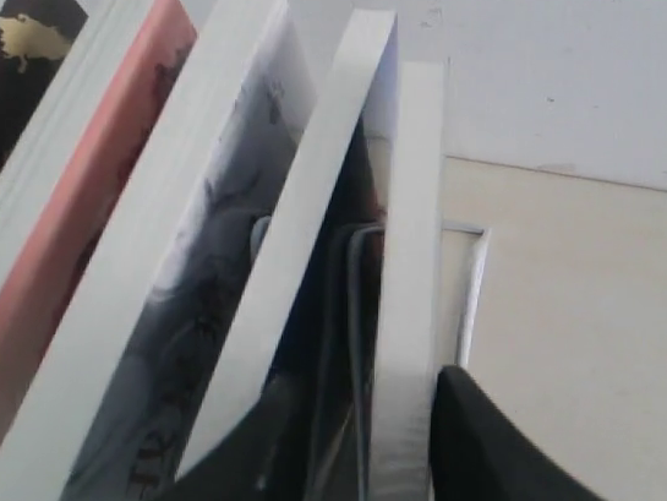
How far sideways must you move the gripper to be aligned with the book at (37, 25)?
Answer:
Best guess: 4.2 in to the left.
Estimate how much forward motion is left before the fingertips draw even with the book at (37, 25).
Answer:
Close to 4.2 in.
In the wrist camera, up or down from the end effector centerline, how far is the book at (37, 25)?
Answer:
Target offset 2.8 in up.
